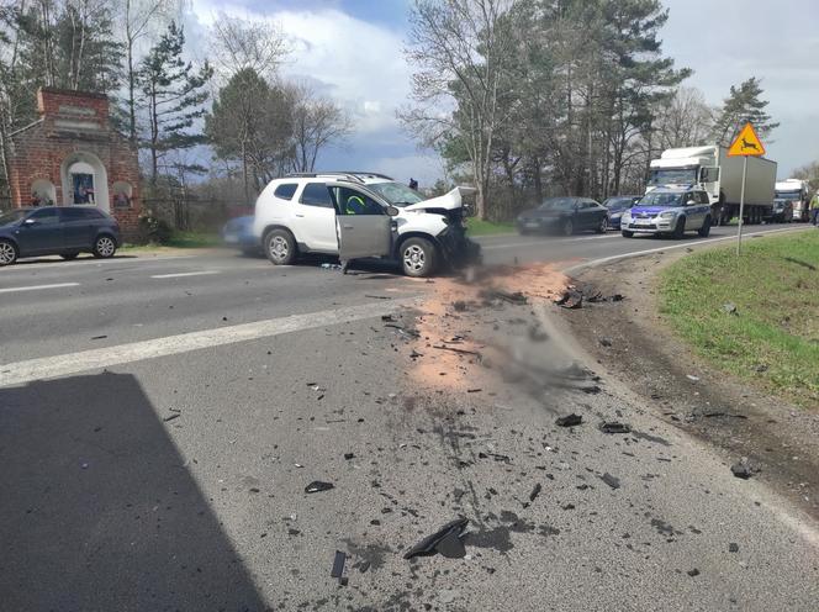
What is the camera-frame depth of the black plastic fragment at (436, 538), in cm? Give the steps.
Edges: (407, 559), (468, 519)
Real size across the view ~ 36.0 cm
Size in pixels = sqrt((468 - 407)**2 + (559 - 519)**2) = 73 px
Focal length ~ 600 px
Depth = focal length * real size / size in pixels = 600 * 36.0 / 73 = 295.9 cm
